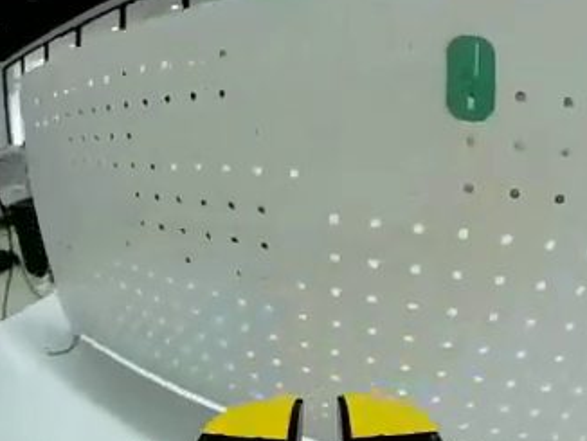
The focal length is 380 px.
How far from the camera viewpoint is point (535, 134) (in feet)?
0.527

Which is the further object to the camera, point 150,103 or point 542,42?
point 150,103

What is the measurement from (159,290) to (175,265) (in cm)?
4.5

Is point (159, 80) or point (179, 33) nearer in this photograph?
point (179, 33)

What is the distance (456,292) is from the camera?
20.8 centimetres

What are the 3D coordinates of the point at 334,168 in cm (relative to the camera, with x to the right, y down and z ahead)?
(2.3, -3.0, 21.9)

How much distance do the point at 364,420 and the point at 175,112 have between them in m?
0.240

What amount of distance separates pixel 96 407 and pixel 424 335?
36.4cm

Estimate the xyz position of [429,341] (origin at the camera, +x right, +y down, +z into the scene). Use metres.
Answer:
(0.087, 0.079, 0.226)

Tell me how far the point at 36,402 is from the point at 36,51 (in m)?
6.610

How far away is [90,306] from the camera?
42.7cm

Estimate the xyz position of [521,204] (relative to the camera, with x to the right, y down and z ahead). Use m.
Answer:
(0.120, -0.009, 0.175)

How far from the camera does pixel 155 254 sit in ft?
1.059

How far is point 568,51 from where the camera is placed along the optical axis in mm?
139

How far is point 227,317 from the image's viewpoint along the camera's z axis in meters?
0.305

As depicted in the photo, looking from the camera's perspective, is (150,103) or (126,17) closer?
(150,103)

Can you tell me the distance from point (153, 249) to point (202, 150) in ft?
0.371

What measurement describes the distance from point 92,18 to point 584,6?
560.8cm

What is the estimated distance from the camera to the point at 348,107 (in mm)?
203

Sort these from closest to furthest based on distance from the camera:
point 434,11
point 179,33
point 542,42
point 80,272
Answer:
point 542,42 → point 434,11 → point 179,33 → point 80,272

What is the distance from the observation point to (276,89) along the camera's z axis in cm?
22.0

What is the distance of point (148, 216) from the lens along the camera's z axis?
31.1 cm

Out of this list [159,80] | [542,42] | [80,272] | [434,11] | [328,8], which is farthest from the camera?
[80,272]
